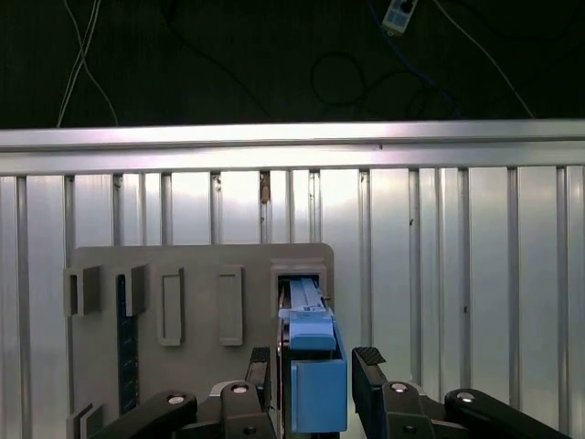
**Question:** Tell me how far into the scene the grey fixture @ (197, 262) sits, measured from the camera. Measure in cm. Digits only.
**Answer:** 28.4

**Question:** Distance to the surface at (372, 24) exceeds distance to the surface at (305, 401) by how much, in cm? Digits only.
**Answer:** 98.4

**Question:** Give the 3D distance separating the grey fixture @ (197, 262) and the surface at (534, 323). Measure in cm. Digits only.
**Answer:** 27.5

**Question:** Range to the surface at (534, 323), in cm? Digits only.
**Answer:** 29.2

**Question:** What depth would a depth sensor at the camera report for the surface at (67, 35), in cm? Digits only.
**Answer:** 112.9

**Question:** What's the straight distance from the surface at (67, 35) over to the surface at (121, 259), in cm? Digits only.
**Answer:** 119.3

**Question:** What's the distance to the surface at (121, 259) from the camera position, in cm? Digits only.
**Answer:** 28.5

**Question:** What's the distance from my viewpoint to the surface at (238, 400), in cm? Digits only.
**Answer:** 10.2

